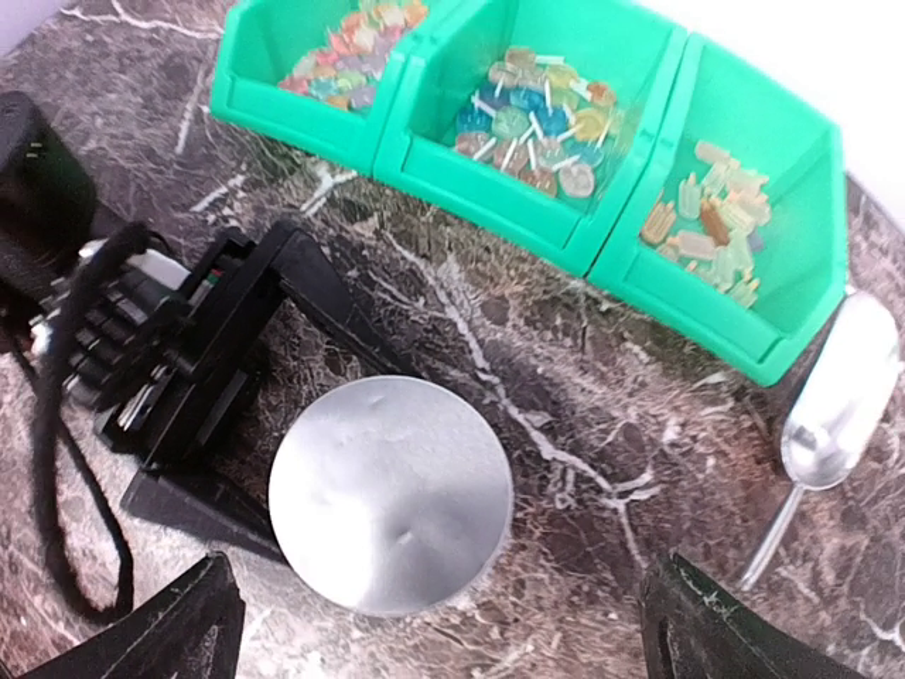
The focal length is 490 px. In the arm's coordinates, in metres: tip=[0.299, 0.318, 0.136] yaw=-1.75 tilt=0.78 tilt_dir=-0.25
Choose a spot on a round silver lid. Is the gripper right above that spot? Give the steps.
Round silver lid: pixel (390, 474)
Where the gripper would land: (428, 558)
Gap right in the image ≈ -0.012 m
Gap up in the image ≈ 0.027 m
Image right, in the arm's axes = (cos(yaw), sin(yaw)) = (cos(-1.75), sin(-1.75)) = (-0.178, -0.984)
Image up, in the arm's axes = (-sin(yaw), cos(yaw)) = (0.984, -0.178)
Move = gap right * image right + gap up * image up = -0.012 * (-0.178, -0.984) + 0.027 * (0.984, -0.178) = (0.029, 0.007) m
Target = tip + move = (0.299, 0.318) + (0.029, 0.007) = (0.328, 0.325) m
Distance to move = sqrt(0.029^2 + 0.007^2) = 0.030 m
Lined up (within 0.02 m)? 0.030 >= 0.02, so no
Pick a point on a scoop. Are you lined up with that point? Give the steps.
Scoop: pixel (835, 418)
Where the gripper would land: (428, 558)
Gap right in the image ≈ 0.220 m
Gap up in the image ≈ 0.044 m
Image right, in the arm's axes = (cos(yaw), sin(yaw)) = (cos(-1.75), sin(-1.75)) = (-0.178, -0.984)
Image up, in the arm's axes = (-sin(yaw), cos(yaw)) = (0.984, -0.178)
Move = gap right * image right + gap up * image up = 0.220 * (-0.178, -0.984) + 0.044 * (0.984, -0.178) = (0.004, -0.224) m
Target = tip + move = (0.299, 0.318) + (0.004, -0.224) = (0.303, 0.094) m
Distance to move = sqrt(0.004^2 + (-0.224)^2) = 0.224 m
Lined up (within 0.02 m)? 0.224 >= 0.02, so no
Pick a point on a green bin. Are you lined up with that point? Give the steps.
Green bin: pixel (727, 105)
Where the gripper would land: (428, 558)
Gap right in the image ≈ 0.196 m
Gap up in the image ≈ 0.251 m
Image right, in the arm's axes = (cos(yaw), sin(yaw)) = (cos(-1.75), sin(-1.75)) = (-0.178, -0.984)
Image up, in the arm's axes = (-sin(yaw), cos(yaw)) = (0.984, -0.178)
Move = gap right * image right + gap up * image up = 0.196 * (-0.178, -0.984) + 0.251 * (0.984, -0.178) = (0.212, -0.238) m
Target = tip + move = (0.299, 0.318) + (0.212, -0.238) = (0.511, 0.080) m
Distance to move = sqrt(0.212^2 + (-0.238)^2) = 0.319 m
Lined up (within 0.02 m)? 0.319 >= 0.02, so no
